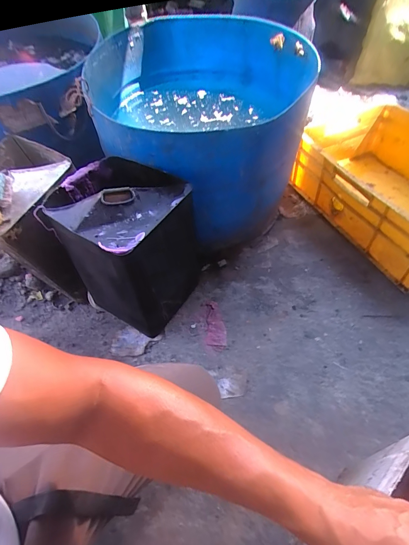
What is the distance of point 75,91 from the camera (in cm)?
68.7

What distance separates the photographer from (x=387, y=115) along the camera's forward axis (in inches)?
42.31

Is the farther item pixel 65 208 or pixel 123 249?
pixel 65 208

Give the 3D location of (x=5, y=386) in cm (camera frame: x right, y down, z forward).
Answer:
(-14.4, 8.2, 22.5)

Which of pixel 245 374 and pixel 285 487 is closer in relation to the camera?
pixel 285 487

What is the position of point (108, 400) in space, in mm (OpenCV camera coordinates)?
(-88, 118, 286)

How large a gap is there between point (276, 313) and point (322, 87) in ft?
4.095

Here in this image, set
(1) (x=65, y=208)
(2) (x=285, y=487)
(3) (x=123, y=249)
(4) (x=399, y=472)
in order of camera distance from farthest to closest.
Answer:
(1) (x=65, y=208) → (3) (x=123, y=249) → (4) (x=399, y=472) → (2) (x=285, y=487)

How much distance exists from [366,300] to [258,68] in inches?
30.19

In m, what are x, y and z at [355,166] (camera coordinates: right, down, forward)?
(0.566, -0.395, 1.168)

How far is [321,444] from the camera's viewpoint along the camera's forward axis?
0.643 meters

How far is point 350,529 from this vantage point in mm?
262

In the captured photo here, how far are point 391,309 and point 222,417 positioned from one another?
2.292 feet

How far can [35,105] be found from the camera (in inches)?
29.84

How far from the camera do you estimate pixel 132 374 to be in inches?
12.32

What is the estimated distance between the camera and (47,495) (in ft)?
1.178

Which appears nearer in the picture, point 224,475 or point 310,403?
point 224,475

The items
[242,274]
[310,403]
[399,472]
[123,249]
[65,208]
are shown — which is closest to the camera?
[399,472]

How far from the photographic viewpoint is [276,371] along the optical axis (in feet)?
2.472

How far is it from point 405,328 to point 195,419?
708mm

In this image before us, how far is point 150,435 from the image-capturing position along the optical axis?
290 mm

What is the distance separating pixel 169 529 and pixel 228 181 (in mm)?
716

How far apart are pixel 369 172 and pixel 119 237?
98.3 cm
